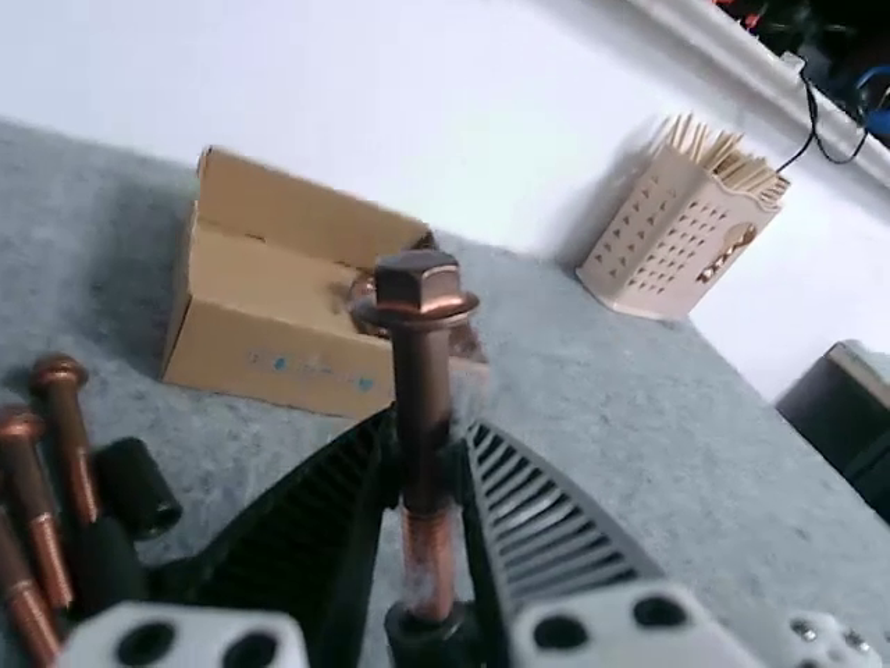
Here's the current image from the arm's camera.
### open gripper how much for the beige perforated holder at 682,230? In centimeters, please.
11.5 centimeters

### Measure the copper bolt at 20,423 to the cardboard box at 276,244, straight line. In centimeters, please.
21.5 centimeters

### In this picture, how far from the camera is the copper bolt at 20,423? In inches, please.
8.3 inches

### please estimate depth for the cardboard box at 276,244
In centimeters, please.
40.3 centimeters

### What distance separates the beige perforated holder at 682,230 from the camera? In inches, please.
21.2 inches

